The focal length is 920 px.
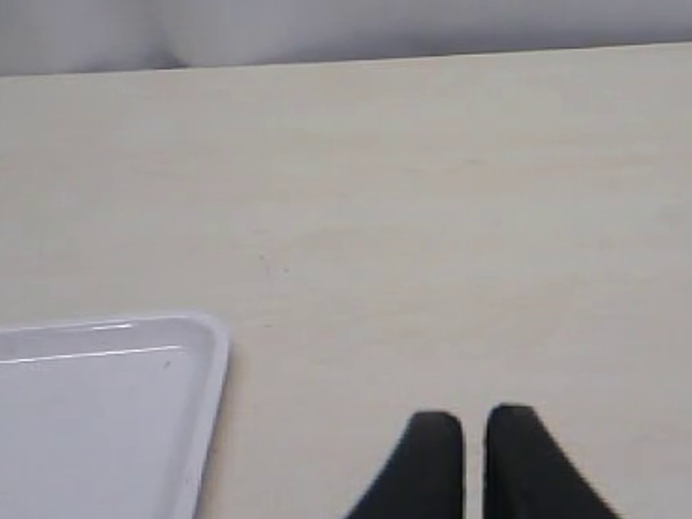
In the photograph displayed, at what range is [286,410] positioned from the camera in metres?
0.396

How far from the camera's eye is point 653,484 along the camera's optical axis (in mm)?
336

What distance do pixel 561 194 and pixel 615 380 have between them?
154 millimetres

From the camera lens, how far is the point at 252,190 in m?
0.555

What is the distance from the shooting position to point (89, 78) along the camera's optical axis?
0.731m

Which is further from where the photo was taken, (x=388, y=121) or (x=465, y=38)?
(x=465, y=38)

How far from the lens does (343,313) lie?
44.6 centimetres

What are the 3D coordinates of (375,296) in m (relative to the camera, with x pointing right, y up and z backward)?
(0.014, -0.018, -0.454)

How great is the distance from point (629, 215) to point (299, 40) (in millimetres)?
331

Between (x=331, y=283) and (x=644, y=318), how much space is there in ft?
0.504

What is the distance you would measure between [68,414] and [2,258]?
0.491ft

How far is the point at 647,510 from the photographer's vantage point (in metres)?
0.328

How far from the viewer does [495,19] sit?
27.22 inches

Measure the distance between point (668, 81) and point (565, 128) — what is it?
0.096 metres

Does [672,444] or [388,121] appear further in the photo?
[388,121]

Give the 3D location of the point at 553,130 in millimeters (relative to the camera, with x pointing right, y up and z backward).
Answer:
(130, 81, -572)

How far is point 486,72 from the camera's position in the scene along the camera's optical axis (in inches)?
25.86

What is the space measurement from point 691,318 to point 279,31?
1.374ft

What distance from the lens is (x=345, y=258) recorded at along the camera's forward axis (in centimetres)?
48.5

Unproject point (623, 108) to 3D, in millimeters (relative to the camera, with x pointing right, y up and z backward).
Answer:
(179, 98, -585)

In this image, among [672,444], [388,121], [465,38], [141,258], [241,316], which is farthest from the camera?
[465,38]

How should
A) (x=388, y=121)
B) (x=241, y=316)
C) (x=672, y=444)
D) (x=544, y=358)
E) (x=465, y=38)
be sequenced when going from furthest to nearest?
(x=465, y=38), (x=388, y=121), (x=241, y=316), (x=544, y=358), (x=672, y=444)

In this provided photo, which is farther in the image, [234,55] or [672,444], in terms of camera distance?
[234,55]
